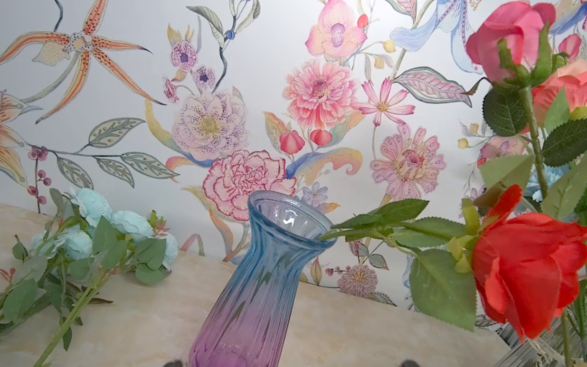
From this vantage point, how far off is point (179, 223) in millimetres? 564 millimeters
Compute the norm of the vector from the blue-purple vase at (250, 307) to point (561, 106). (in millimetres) 315 millimeters
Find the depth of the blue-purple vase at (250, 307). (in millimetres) 322 millimeters
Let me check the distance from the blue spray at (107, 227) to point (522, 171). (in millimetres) 447 millimeters
